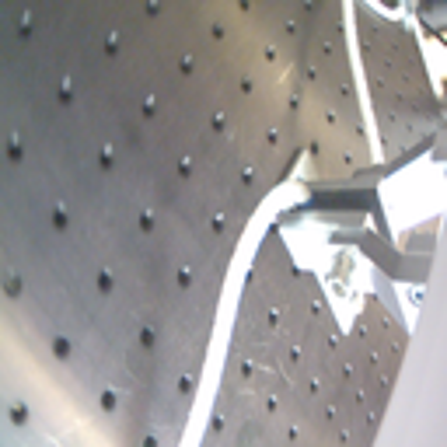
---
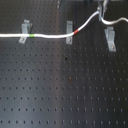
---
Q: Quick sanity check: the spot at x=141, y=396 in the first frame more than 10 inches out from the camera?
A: no
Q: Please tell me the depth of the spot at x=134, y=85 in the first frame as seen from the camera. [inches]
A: 5.6 inches
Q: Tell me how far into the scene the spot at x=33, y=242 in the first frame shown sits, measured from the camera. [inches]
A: 4.6 inches
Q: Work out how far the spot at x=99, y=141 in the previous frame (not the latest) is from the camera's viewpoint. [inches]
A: 5.2 inches
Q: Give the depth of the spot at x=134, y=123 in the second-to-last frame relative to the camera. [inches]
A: 5.6 inches
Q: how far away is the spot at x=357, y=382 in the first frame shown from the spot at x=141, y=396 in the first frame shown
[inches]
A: 6.2 inches
